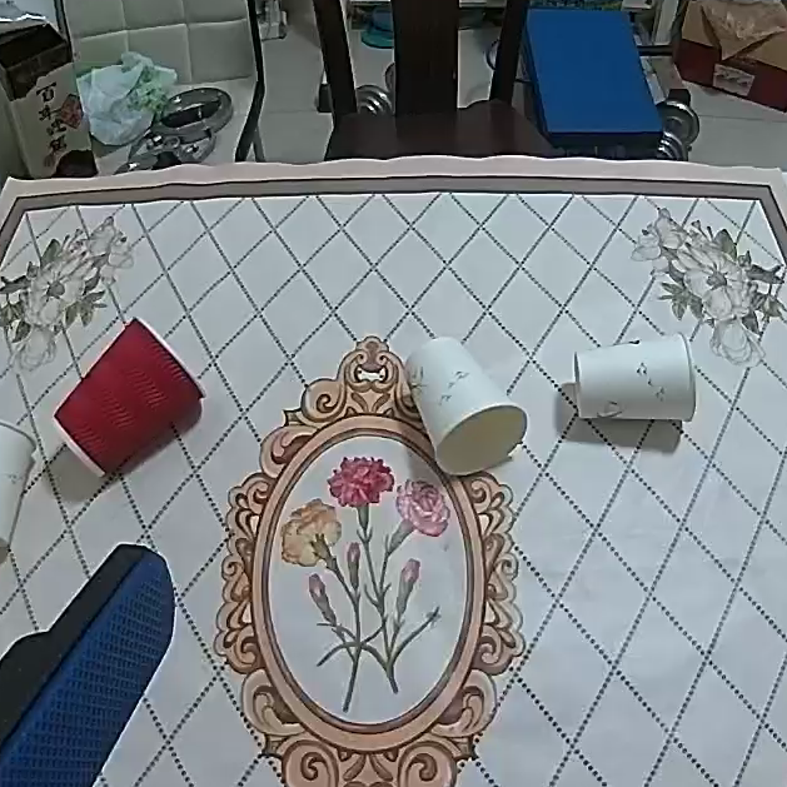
> Would a person facing the camera see the red cup seen at column 137, row 398 to the left of the white paper cup seen at column 477, row 427?
No.
> Should a gripper that must stay clear of the red cup seen at column 137, row 398 avoid moving right from the white paper cup seen at column 477, row 427, as seen by the camera?
No.
